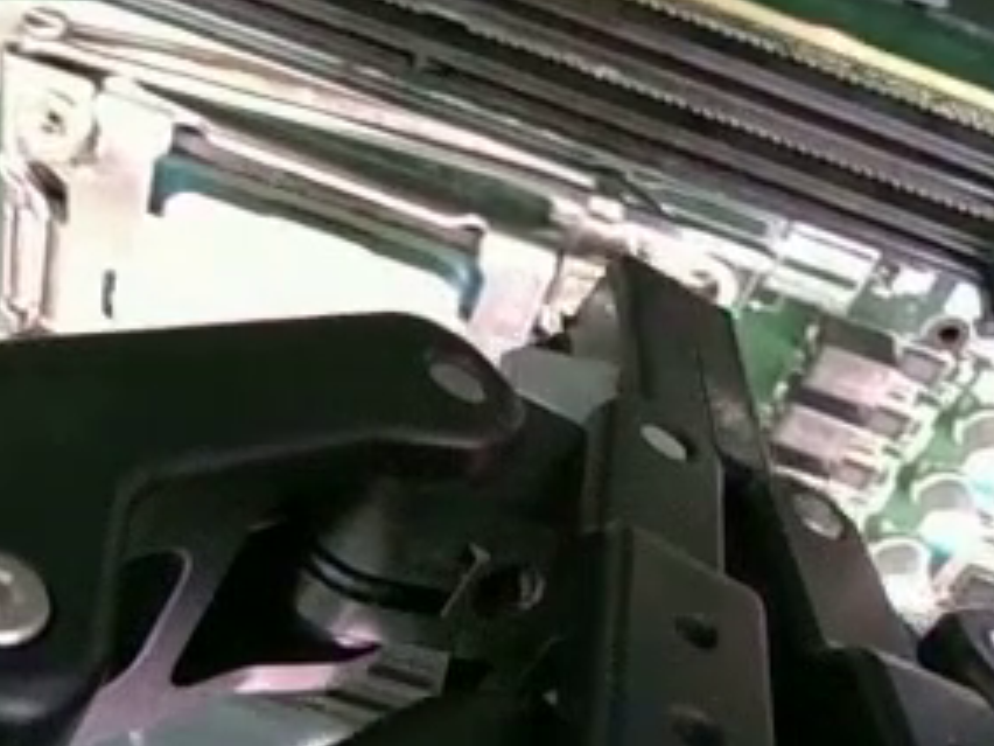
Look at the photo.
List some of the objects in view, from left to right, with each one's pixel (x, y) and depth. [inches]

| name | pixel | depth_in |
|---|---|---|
| cylindrical capacitor | [904, 565] | 7.9 |
| cylindrical capacitor | [950, 520] | 7.3 |

